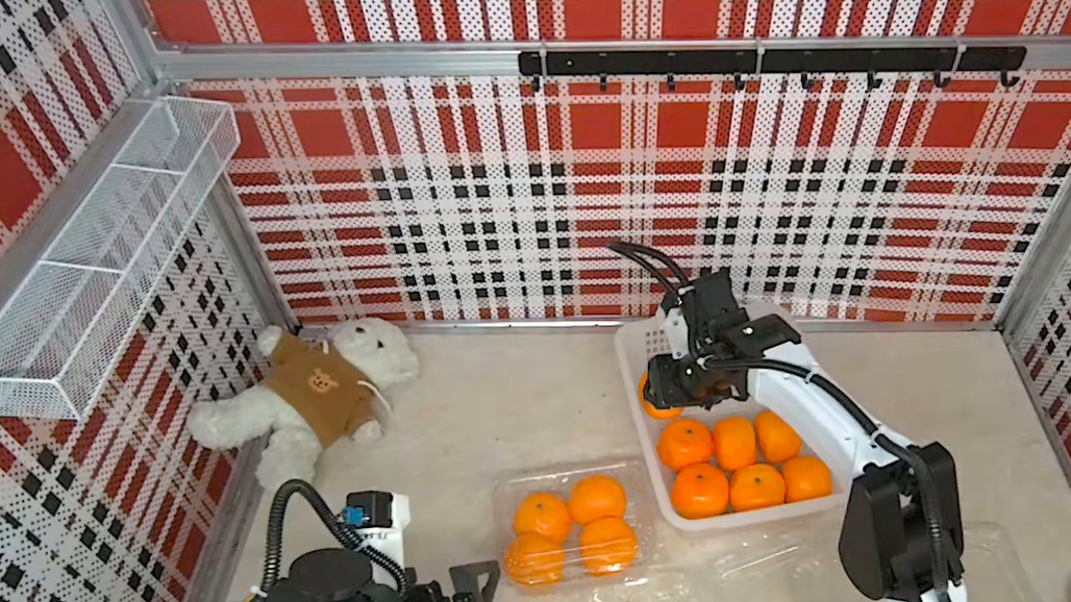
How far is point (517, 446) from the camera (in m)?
1.092
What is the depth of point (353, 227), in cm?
113.2
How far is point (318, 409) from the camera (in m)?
1.039
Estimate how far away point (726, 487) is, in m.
0.989
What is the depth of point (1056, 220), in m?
1.097
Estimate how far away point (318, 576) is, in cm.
53.1
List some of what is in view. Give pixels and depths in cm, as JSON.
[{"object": "orange two right container", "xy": [699, 491], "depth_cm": 97.5}, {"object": "white teddy bear", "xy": [313, 392], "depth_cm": 105.2}]
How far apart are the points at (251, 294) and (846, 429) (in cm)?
92.5
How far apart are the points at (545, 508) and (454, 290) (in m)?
0.463
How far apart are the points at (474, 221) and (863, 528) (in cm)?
74.3
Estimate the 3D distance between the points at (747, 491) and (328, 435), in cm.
57.5
